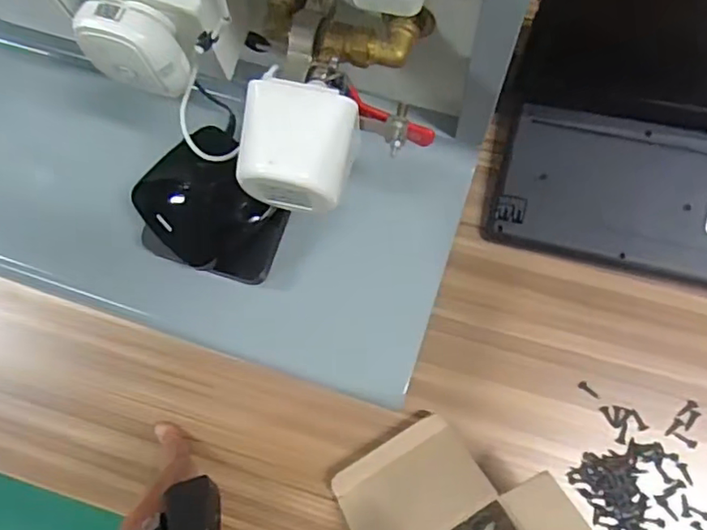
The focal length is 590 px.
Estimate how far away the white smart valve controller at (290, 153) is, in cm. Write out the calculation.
Endpoints: (296, 81), (296, 210)
Real size ≈ 8.0 cm
Size in the image = 210 - 81 = 129 px
Depth = focal length * real size / size in the image = 590 * 8.0 / 129 = 36.6 cm
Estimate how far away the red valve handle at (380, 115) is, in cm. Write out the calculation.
Endpoints: (345, 94), (434, 142)
Real size ≈ 6.6 cm
Size in the image = sqrt((434 - 345)^2 + (142 - 94)^2) = 101 px
Depth = focal length * real size / size in the image = 590 * 6.6 / 101 = 38.6 cm
